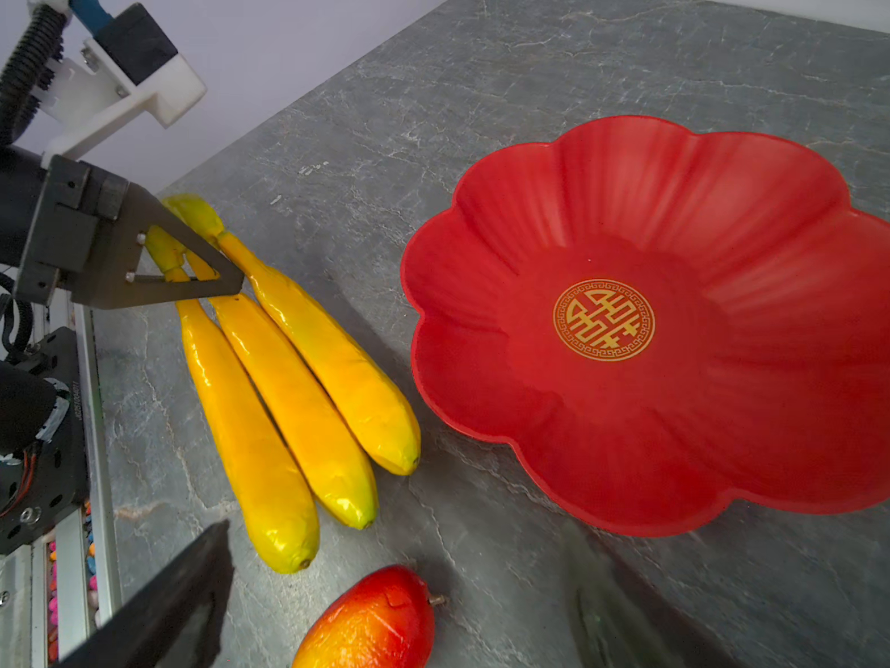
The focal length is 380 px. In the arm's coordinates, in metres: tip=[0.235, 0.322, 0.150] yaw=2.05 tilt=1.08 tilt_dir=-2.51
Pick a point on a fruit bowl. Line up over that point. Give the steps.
Fruit bowl: at (674, 326)
Spot straight below the gripper: (459, 576)
Error right in the image ≈ 0.146 m
Error up in the image ≈ 0.120 m
Image right, in the arm's axes = (cos(yaw), sin(yaw)) = (cos(2.05), sin(2.05)) = (-0.461, 0.887)
Image up, in the arm's axes = (-sin(yaw), cos(yaw)) = (-0.887, -0.461)
Move = error right × image right + error up × image up = 0.146 × (-0.461, 0.887) + 0.120 × (-0.887, -0.461) = (-0.174, 0.074) m
Goal = tip + move = (0.235, 0.322) + (-0.174, 0.074) = (0.061, 0.396) m
Length of the move = √((-0.174)² + 0.074²) = 0.189 m
Lined up already (within 0.02 m)? 0.189 ≥ 0.02, so no
